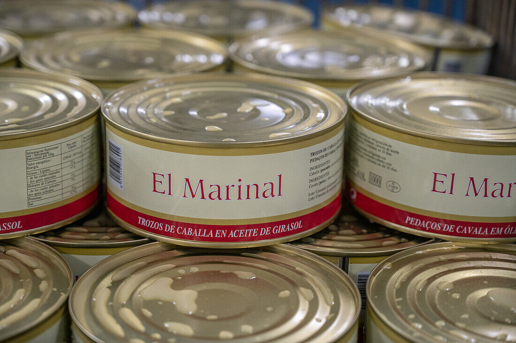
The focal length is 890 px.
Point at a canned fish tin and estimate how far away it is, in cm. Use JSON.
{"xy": [214, 296], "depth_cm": 49.8}
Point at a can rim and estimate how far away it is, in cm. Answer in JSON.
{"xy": [231, 78], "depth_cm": 62.7}
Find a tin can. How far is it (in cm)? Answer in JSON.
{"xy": [223, 158], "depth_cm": 51.0}
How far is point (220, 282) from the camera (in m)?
0.510
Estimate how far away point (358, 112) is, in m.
0.568
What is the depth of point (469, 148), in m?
0.526
